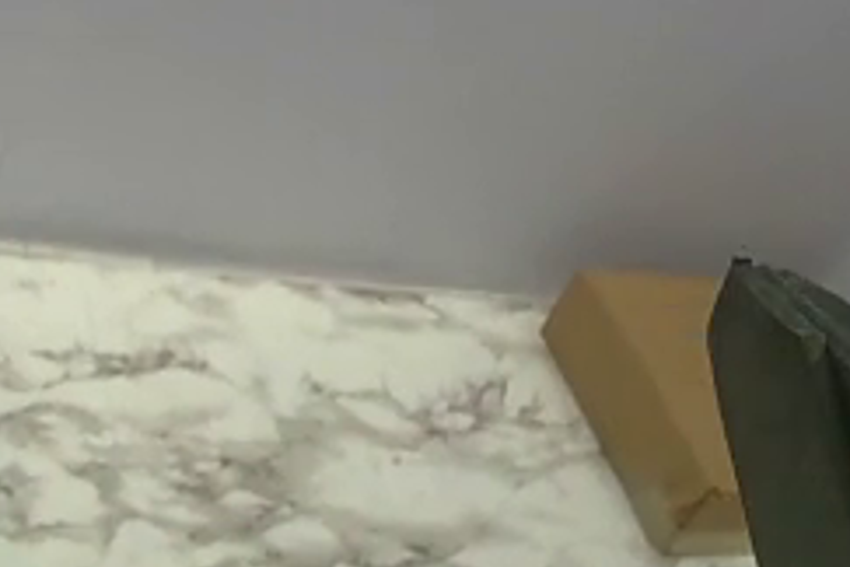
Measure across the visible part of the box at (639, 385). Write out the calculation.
True size ≈ 18.9 cm
Endpoints: (627, 270), (658, 548)
Size in pixels = √((658 - 627)² + (548 - 270)²) = 280 px
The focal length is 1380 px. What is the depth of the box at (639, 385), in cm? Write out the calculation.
Depth = focal length × true size / size in pixels = 1380 × 18.9 / 280 = 93.1 cm
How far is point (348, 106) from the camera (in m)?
0.816
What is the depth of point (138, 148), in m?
0.786
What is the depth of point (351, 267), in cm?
91.4
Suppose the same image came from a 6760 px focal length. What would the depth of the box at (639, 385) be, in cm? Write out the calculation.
Depth = focal length × true size / size in pixels = 6760 × 18.9 / 280 = 456.3 cm
